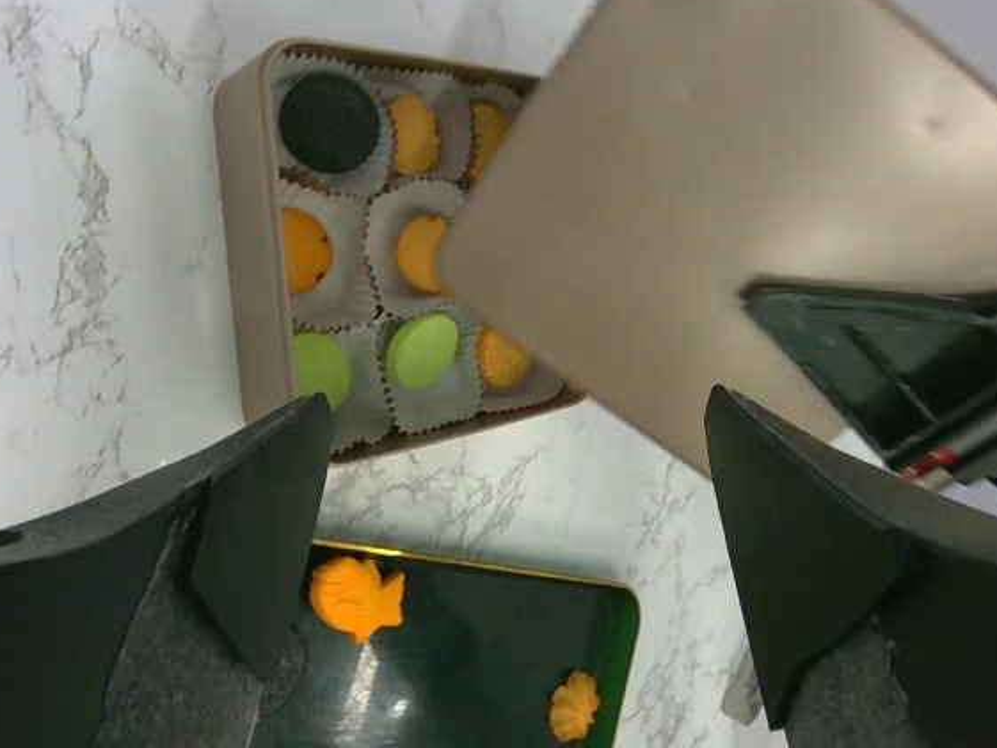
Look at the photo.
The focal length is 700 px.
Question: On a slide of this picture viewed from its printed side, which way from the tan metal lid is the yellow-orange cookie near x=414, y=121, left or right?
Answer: Left

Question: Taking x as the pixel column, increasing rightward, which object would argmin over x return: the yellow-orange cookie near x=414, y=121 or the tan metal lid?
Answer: The yellow-orange cookie

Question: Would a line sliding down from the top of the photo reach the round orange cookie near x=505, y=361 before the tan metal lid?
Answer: No

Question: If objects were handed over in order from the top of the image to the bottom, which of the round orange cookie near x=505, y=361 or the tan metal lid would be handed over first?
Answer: The tan metal lid

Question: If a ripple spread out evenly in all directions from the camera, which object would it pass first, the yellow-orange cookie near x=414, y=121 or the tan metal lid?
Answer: The tan metal lid

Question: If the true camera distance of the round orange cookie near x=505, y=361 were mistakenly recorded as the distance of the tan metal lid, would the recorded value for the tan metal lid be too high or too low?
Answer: Too high

